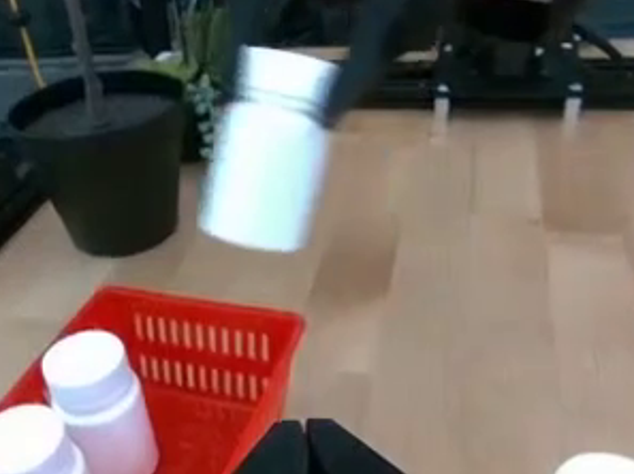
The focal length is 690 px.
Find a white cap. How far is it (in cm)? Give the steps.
Position in the image: (88, 374)
Opposite edges: (48, 384), (127, 358)
Span in pixels = sqrt((127 - 48)**2 + (384 - 358)**2) = 83 px
Actual span ~ 3.4 cm
Depth = focal length * actual span / span in pixels = 690 * 3.4 / 83 = 28.3 cm
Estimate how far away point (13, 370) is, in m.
0.41
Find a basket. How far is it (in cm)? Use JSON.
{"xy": [210, 349], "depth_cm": 34.8}
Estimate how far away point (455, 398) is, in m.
0.35
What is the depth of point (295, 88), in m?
0.24
